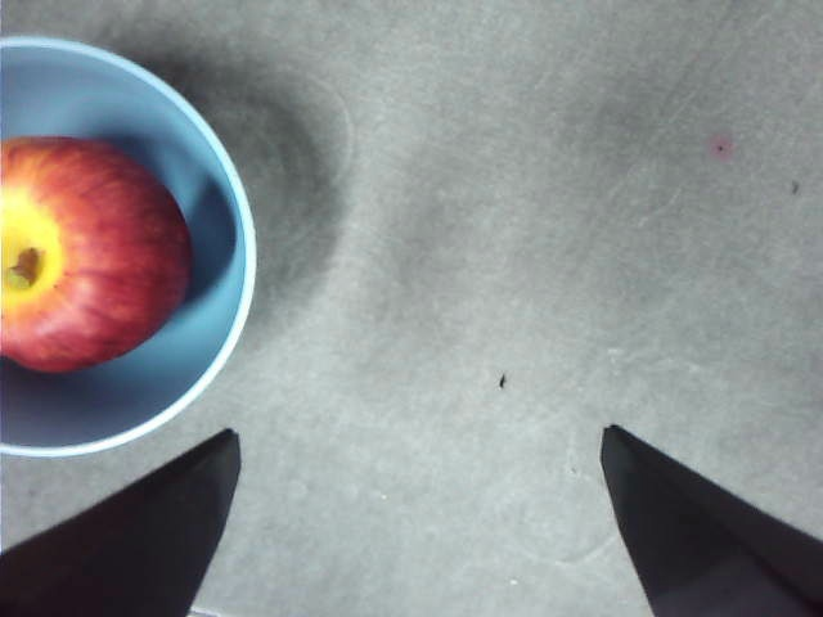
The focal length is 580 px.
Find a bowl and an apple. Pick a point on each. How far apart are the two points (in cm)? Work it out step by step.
Bowl: pixel (72, 89), depth ≈ 18.8 cm
Apple: pixel (95, 234), depth ≈ 16.0 cm
Offset in the image plane ≈ 5.6 cm
Depth offset = 18.8 − 16.0 = 2.8 cm
Straight-line distance = √(offset in the image plane² + depth offset²) = √(5.6² + 2.8²) = 6.3 cm
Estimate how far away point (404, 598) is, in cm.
24.2
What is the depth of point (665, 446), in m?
0.249
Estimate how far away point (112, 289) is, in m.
0.164
